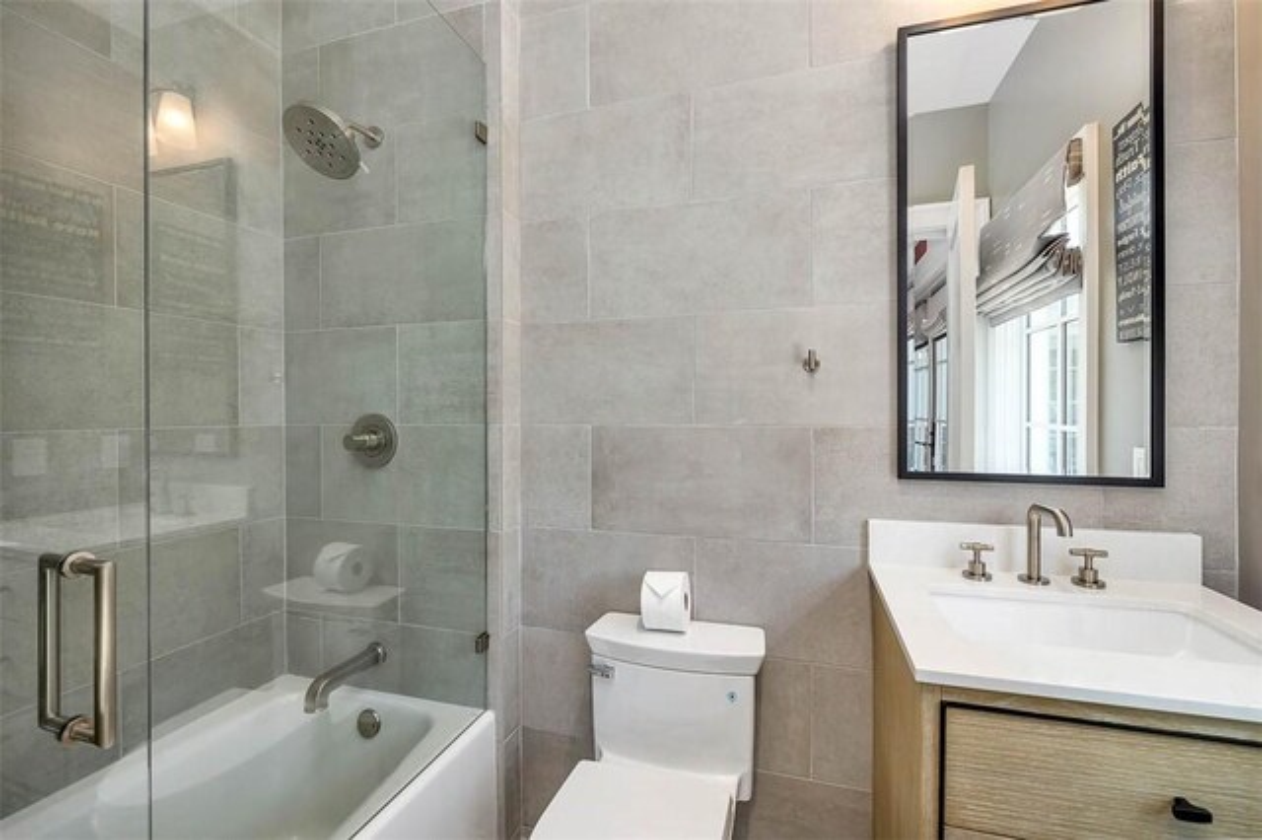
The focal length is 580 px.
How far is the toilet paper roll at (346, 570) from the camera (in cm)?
142.7
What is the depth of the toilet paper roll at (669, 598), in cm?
137.2
